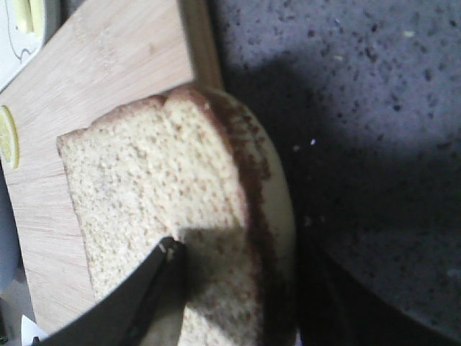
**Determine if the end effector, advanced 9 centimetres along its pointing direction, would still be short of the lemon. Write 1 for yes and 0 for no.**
1

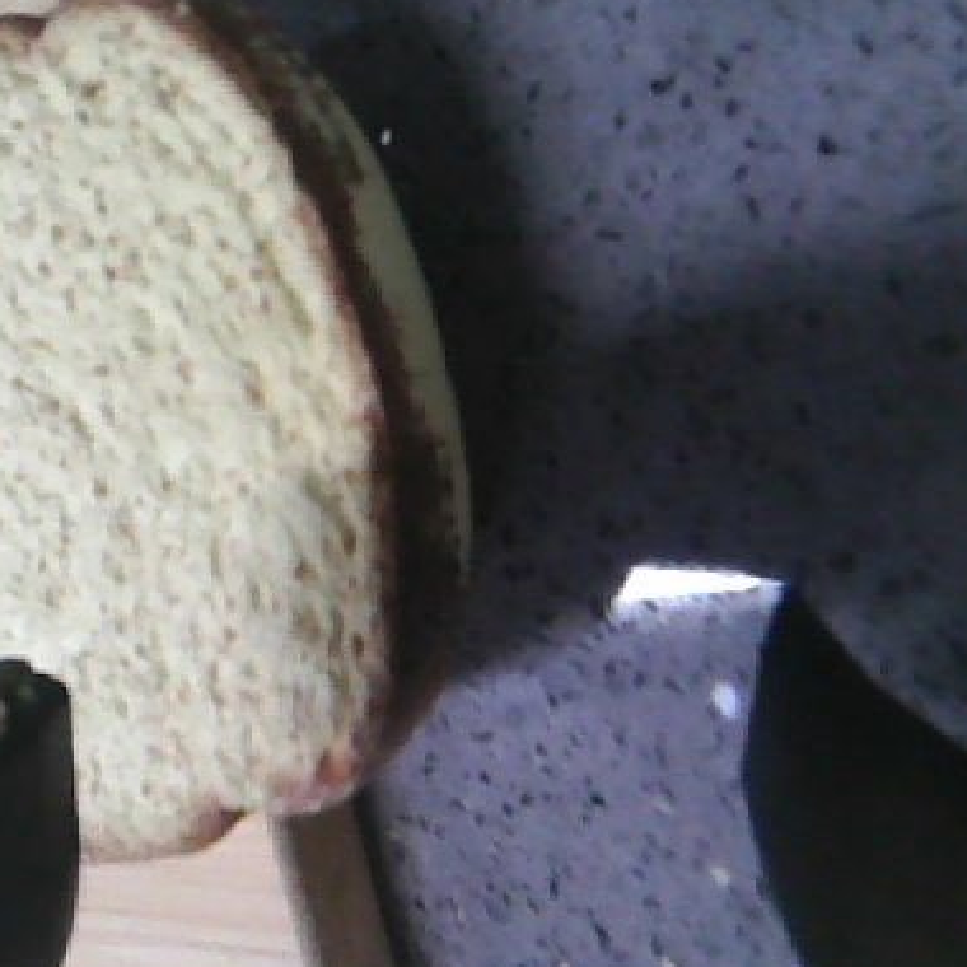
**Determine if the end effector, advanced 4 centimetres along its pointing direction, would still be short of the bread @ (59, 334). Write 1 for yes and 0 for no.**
1

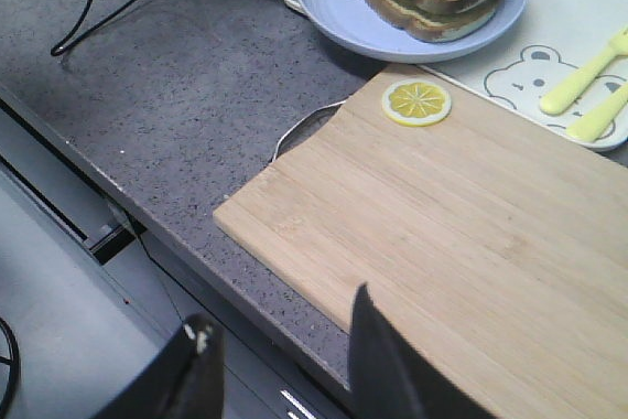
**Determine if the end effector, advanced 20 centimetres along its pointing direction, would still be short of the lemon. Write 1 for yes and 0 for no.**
1

